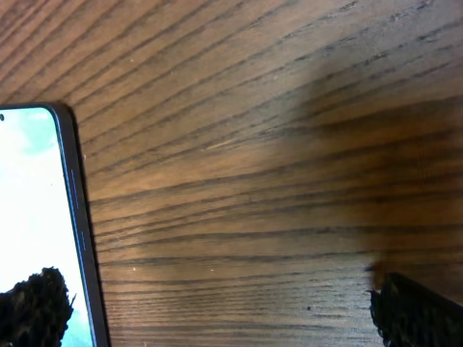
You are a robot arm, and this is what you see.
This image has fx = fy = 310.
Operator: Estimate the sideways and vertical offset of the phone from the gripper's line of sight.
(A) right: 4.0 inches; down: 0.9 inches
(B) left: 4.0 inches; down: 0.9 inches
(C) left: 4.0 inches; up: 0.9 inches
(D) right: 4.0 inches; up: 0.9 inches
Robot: C
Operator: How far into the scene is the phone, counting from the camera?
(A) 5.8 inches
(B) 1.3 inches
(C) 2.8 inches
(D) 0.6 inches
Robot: A
